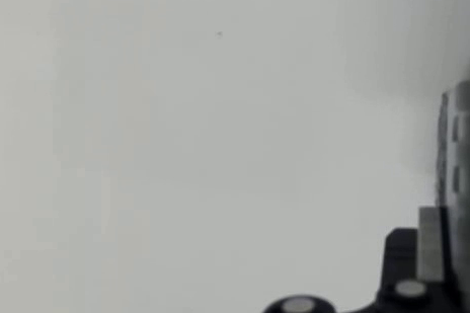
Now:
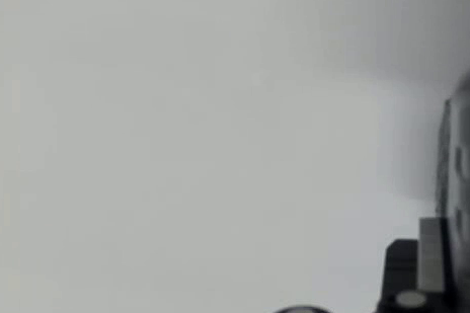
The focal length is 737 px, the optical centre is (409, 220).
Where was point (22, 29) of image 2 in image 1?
[83, 104]
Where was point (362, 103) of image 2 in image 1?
[367, 182]
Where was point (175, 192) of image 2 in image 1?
[196, 257]
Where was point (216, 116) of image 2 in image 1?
[236, 188]
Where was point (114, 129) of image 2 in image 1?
[149, 195]
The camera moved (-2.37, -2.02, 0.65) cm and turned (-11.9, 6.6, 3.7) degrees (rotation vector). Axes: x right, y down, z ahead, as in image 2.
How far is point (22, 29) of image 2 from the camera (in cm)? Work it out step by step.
Same point in image 1: (83, 104)
Lens distortion: small
Without the rotation = (83, 104) rotated by (11.9, -6.6, -3.7) degrees = (-60, -46)
Parallax in x = -60 - 22 = -82 px
Pixels from centre = -60 - 409 = -469 px
Depth = (focal length * move right - pixels from centre * move ahead) / parallax = (737 * (-2.37) - (-469) * 0.65) / (-82) = (-1746.69 - (-304.85)) / (-82) = -1441.84 / (-82) = 17.6 cm
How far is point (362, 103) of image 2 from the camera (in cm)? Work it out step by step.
Same point in image 1: (367, 182)
Lens distortion: small
Without the rotation = (367, 182) rotated by (11.9, -6.6, -3.7) degrees = (270, 29)
Parallax in x = 270 - 362 = -92 px
Pixels from centre = 270 - 409 = -139 px
Depth = (focal length * move right - pixels from centre * move ahead) / parallax = (737 * (-2.37) - (-139) * 0.65) / (-92) = (-1746.69 - (-90.35)) / (-92) = -1656.34 / (-92) = 18.0 cm
